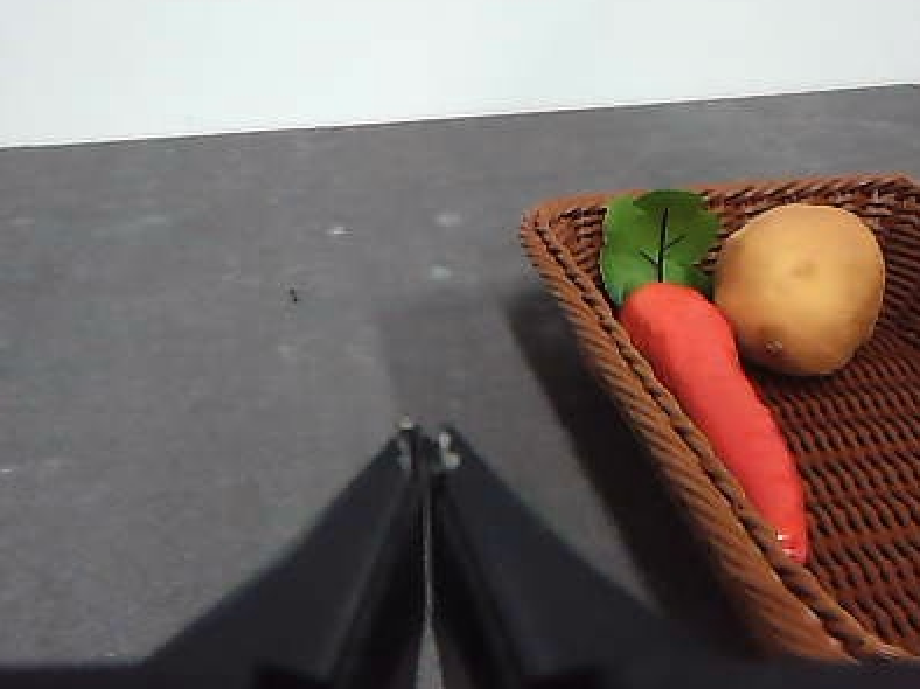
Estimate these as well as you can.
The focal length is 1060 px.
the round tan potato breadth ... 62 mm
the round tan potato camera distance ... 393 mm
